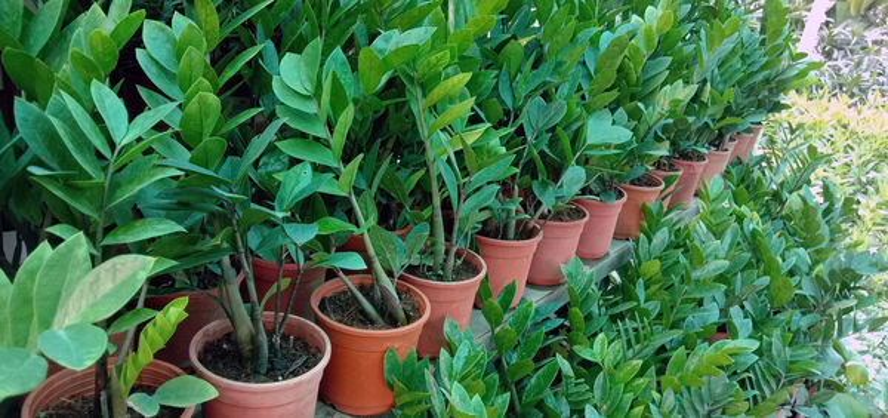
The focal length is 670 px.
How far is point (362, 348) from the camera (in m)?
1.08
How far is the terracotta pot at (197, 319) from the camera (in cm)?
113.1
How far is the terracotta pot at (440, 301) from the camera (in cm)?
123.4
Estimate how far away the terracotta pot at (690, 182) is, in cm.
231.4
